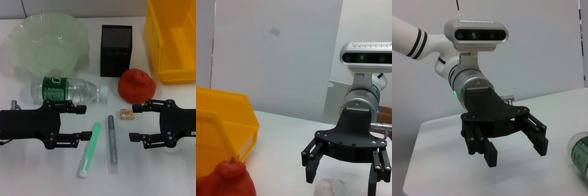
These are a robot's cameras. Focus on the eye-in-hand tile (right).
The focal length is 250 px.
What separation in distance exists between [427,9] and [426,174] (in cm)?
51.0

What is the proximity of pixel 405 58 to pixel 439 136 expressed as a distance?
0.28 meters

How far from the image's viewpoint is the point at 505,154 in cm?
50.2

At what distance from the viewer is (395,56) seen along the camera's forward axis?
2.548 feet

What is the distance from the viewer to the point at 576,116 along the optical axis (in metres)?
0.64

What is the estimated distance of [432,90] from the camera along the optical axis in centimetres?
82.7

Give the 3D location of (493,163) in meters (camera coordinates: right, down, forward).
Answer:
(0.003, 0.066, 0.249)

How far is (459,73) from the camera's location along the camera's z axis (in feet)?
1.25

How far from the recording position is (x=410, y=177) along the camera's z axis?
0.48 meters

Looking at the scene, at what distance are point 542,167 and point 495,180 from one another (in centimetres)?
8.6

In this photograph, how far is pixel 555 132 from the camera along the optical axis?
0.56 meters

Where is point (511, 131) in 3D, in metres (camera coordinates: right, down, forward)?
(0.026, 0.040, 0.297)

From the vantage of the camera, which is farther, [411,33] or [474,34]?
[411,33]

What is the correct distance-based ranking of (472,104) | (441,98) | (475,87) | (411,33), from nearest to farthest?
(472,104) < (475,87) < (411,33) < (441,98)

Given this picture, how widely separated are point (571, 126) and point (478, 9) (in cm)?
47.5

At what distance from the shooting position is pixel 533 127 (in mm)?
281

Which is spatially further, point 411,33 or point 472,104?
point 411,33

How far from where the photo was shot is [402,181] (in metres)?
0.86

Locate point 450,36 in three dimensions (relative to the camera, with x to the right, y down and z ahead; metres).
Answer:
(-0.052, -0.082, 0.334)

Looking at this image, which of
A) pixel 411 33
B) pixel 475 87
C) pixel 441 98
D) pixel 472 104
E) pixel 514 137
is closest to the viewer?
pixel 472 104

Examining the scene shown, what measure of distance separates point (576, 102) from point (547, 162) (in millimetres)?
363

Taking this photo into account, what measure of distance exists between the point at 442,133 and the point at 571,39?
545mm

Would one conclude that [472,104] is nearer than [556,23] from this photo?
Yes
